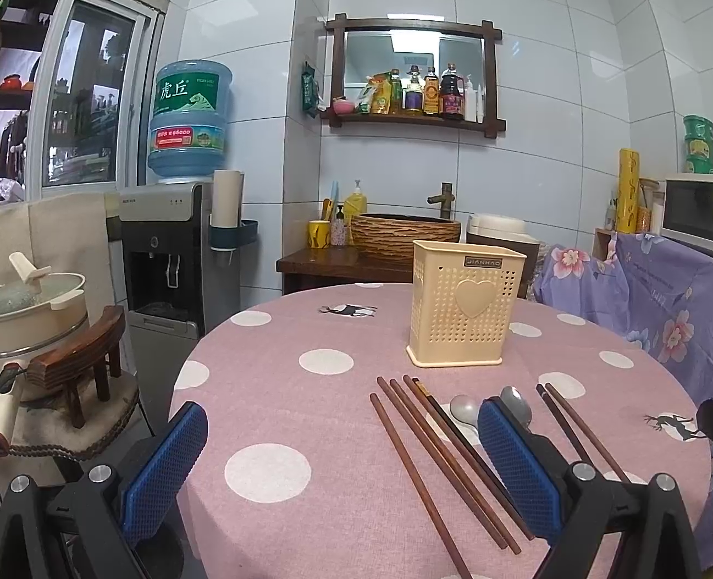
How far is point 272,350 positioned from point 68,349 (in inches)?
12.13

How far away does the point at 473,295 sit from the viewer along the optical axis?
1.335 feet

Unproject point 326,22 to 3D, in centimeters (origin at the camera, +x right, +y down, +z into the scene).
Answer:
(-12.3, -125.2, 120.6)

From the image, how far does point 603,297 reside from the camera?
2.833ft

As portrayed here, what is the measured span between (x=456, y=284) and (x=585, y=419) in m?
0.233

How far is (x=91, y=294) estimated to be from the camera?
812 millimetres

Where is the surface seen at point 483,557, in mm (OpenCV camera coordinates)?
(89, 178, 162)

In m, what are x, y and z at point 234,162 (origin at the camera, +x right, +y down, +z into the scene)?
(-0.423, -0.451, 1.074)

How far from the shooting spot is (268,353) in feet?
1.467

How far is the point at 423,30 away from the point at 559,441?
1585 millimetres

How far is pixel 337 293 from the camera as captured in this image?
28.82 inches

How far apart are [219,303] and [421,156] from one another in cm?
99.8

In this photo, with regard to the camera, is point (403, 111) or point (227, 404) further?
point (403, 111)

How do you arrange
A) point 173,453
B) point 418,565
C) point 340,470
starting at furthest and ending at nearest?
point 340,470 → point 418,565 → point 173,453

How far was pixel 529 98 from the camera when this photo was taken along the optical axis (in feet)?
3.870

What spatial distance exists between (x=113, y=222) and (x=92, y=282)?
0.673ft

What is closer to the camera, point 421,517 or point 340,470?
point 421,517

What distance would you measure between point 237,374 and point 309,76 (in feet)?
3.721

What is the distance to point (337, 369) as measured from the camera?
1.367 feet

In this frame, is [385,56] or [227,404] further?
[385,56]

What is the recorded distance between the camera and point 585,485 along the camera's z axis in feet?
0.183

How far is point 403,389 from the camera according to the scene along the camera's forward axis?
0.380 metres

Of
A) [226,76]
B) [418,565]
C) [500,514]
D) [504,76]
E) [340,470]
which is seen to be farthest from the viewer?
[504,76]
